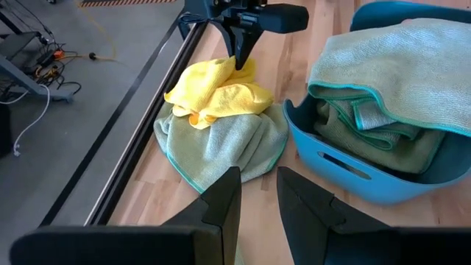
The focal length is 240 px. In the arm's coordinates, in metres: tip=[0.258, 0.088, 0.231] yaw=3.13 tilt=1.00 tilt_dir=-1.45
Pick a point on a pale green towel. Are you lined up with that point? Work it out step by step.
Pale green towel: at (221, 140)
Where the gripper would land if it went straight down: (286, 262)
Offset right in the image ~ -0.079 m
Offset up in the image ~ 0.169 m
Image right, in the arm's axes = (cos(yaw), sin(yaw)) = (cos(3.13), sin(3.13)) = (-1.000, 0.012)
Image up, in the arm's axes = (-sin(yaw), cos(yaw)) = (-0.012, -1.000)
Move = offset right * image right + offset up * image up = -0.079 * (-1.000, 0.012) + 0.169 * (-0.012, -1.000) = (0.077, -0.170) m
New position = tip + move = (0.258, 0.088) + (0.077, -0.170) = (0.335, -0.082) m
Distance to move = sqrt(0.077**2 + (-0.170)**2) = 0.187 m
Lined up (within 0.02 m)? 0.187 >= 0.02, so no
